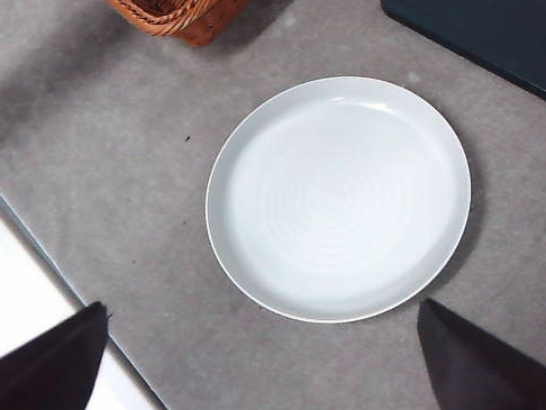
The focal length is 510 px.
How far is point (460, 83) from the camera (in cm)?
37.6
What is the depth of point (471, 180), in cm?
34.6
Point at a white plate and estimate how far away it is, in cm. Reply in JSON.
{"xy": [338, 198], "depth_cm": 36.7}
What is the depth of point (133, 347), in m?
0.37
